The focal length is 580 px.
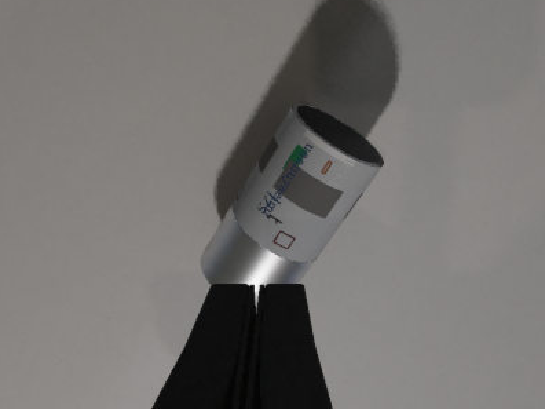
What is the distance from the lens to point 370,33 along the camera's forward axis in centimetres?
17.9

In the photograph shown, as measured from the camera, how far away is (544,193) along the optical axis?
19.5cm

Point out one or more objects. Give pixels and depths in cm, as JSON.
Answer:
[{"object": "battery", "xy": [292, 201], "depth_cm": 16.9}]

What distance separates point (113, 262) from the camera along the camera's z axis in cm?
22.2

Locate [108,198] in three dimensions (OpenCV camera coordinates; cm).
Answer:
(-5.9, -0.2, 21.1)

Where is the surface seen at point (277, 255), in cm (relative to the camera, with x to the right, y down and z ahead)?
(0.2, 1.5, 17.7)

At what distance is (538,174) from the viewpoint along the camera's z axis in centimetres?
19.3

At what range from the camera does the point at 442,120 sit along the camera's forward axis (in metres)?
0.188

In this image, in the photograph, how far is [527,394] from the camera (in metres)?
0.230

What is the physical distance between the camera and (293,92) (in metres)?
0.189

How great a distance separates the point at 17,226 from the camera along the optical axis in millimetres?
219
